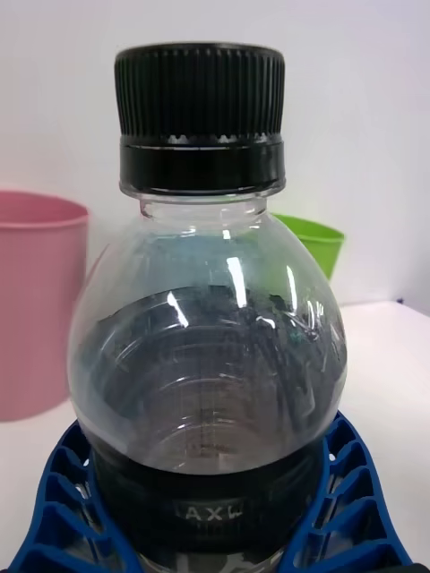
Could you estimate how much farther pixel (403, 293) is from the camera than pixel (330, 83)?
about 38.4cm
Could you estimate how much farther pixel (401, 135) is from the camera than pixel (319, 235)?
about 11.6cm
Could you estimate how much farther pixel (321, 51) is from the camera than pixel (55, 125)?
about 10.8cm
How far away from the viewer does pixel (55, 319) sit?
about 36.9cm
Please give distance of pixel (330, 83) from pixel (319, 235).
about 24.6cm
